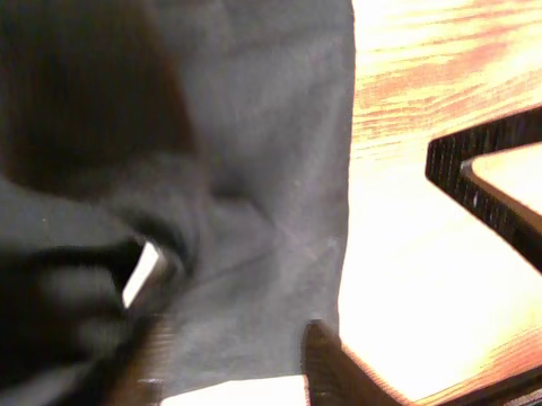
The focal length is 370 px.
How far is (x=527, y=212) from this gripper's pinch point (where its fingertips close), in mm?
89

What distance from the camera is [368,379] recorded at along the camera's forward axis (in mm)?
64

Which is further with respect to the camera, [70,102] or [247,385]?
[247,385]

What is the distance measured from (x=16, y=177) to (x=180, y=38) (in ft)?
0.305

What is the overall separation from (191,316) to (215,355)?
4.0 centimetres

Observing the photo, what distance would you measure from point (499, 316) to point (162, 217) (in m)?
0.298

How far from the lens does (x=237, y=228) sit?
0.667ft

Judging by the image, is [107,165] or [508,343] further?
[508,343]

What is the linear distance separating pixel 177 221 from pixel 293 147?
7.1 cm

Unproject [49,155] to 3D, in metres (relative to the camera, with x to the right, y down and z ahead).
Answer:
(-0.095, -0.021, 0.149)

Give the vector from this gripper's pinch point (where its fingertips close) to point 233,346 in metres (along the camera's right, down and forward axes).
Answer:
(-0.016, 0.061, 0.146)

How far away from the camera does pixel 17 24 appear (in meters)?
0.132

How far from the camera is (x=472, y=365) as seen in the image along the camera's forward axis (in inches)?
13.52

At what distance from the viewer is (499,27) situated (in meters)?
0.211

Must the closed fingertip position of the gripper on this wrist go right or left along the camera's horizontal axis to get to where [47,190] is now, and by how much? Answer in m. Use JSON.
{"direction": "left", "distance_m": 0.090}

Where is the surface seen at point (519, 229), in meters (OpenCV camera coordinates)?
(0.069, 0.007, 0.108)

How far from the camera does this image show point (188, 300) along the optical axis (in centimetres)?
21.2

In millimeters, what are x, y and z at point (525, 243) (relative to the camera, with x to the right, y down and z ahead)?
(70, 11, 107)

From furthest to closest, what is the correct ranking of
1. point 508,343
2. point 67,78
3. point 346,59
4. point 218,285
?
1. point 508,343
2. point 218,285
3. point 346,59
4. point 67,78

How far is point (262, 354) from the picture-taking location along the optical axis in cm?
25.3

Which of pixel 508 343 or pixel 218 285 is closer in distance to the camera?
pixel 218 285

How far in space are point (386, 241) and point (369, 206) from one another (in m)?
0.032

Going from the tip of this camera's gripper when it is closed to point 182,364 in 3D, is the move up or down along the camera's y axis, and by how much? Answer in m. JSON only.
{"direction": "down", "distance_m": 0.070}

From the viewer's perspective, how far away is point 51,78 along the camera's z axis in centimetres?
14.1

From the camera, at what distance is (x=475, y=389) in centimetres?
36.0

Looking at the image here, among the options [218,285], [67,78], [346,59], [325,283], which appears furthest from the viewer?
[325,283]

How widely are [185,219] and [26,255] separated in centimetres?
7.8
